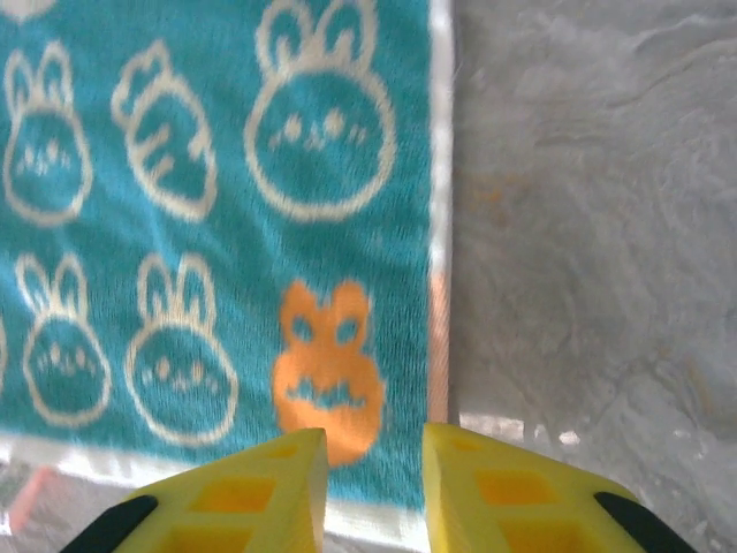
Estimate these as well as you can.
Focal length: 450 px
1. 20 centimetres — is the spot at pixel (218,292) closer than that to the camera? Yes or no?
yes
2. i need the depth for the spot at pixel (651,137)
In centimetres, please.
11.2 centimetres or so.
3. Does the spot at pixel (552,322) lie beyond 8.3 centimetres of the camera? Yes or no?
yes
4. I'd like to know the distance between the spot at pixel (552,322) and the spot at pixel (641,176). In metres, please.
I'd say 0.044 metres.
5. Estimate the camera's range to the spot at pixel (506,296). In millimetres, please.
Roughly 128 millimetres.
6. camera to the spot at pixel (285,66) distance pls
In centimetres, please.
Roughly 13.8 centimetres from the viewpoint.
